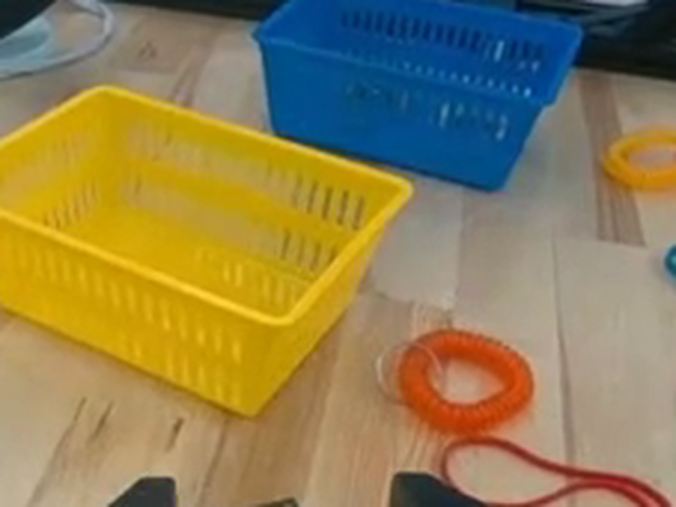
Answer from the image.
Check which of the orange coil near (448, 344) and the blue bin near (415, 82) is farther from the camera. Answer: blue bin
How much jaw opening does the orange coil near (448, 344) require (m)? Digits only. Answer: 0.052
Depth of the yellow bin near (171, 234) from the viewer (m)? Digits only. Answer: 0.440
